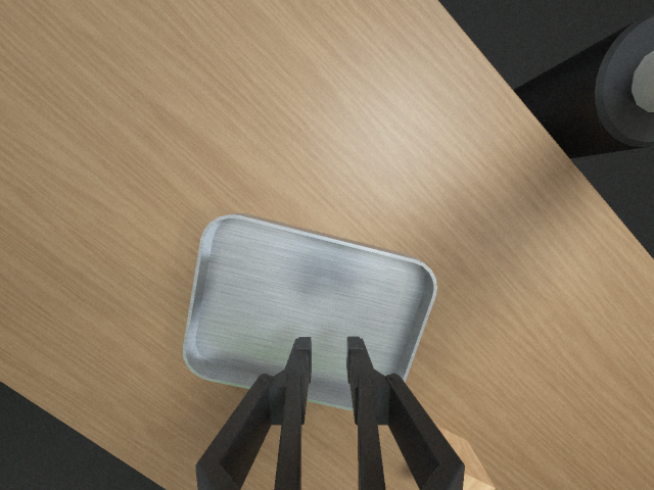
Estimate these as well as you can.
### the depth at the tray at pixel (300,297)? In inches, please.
Approximately 8.8 inches.

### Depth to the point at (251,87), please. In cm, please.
The point at (251,87) sits about 19.4 centimeters away.

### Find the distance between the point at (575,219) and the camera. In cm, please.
It's 21.6 centimeters away.

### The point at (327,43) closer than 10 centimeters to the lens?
Nope

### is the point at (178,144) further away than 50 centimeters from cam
Nope

